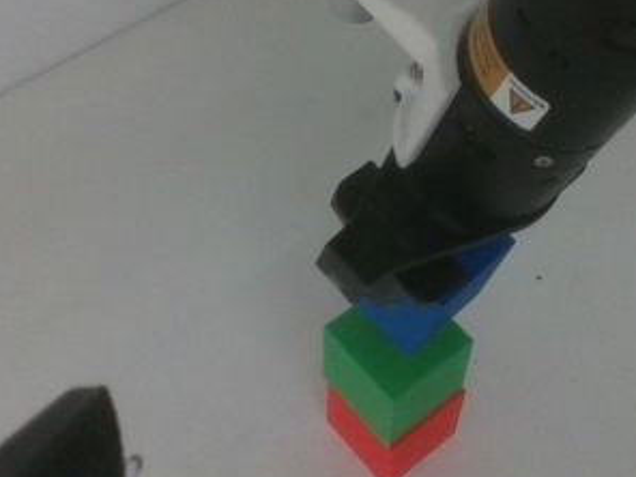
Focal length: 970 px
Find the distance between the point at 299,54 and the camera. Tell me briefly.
The depth is 71.8cm.
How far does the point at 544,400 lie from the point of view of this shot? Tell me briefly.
Roughly 54.0cm from the viewpoint.
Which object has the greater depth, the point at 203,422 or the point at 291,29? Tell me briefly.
The point at 291,29 is farther.
